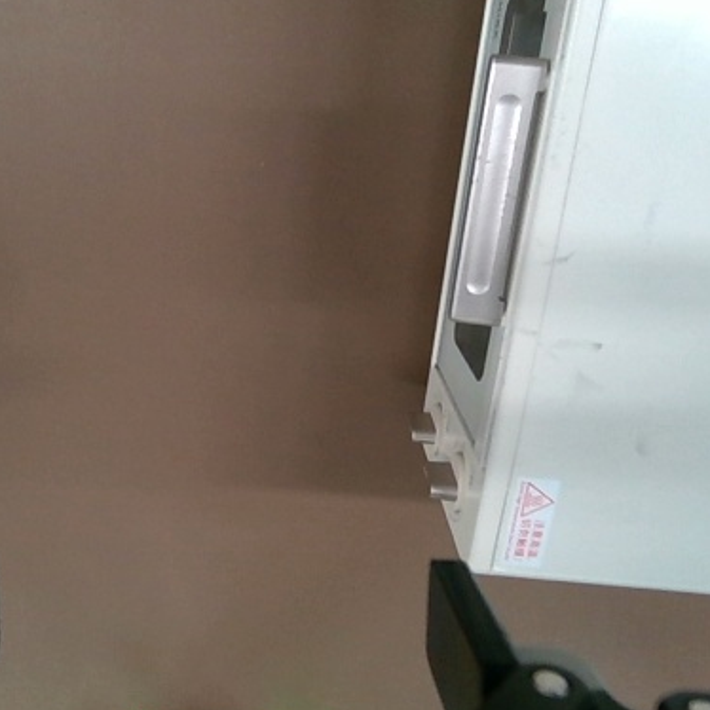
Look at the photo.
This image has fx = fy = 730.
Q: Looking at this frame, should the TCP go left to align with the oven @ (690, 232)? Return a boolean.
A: False
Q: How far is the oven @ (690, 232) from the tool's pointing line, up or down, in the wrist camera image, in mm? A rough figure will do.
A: up by 64
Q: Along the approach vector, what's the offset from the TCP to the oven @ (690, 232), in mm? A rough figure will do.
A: 201
